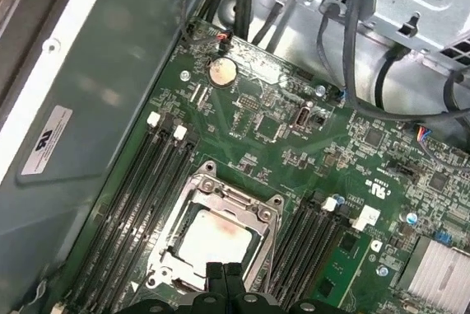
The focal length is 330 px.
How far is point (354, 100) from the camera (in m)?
0.222
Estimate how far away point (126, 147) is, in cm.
24.0
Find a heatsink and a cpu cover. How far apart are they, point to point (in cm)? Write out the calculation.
Heatsink: at (441, 266), depth: about 22.9 cm
Cpu cover: at (208, 189), depth: about 23.3 cm
Gap in the image plane: about 17.4 cm
Depth gap = 23.3 - 22.9 = 0.4 cm
Total distance = sqrt(gap in the image plane^2 + depth gap^2) = sqrt(17.4^2 + 0.4^2) = 17.4 cm
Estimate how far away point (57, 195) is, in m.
0.169
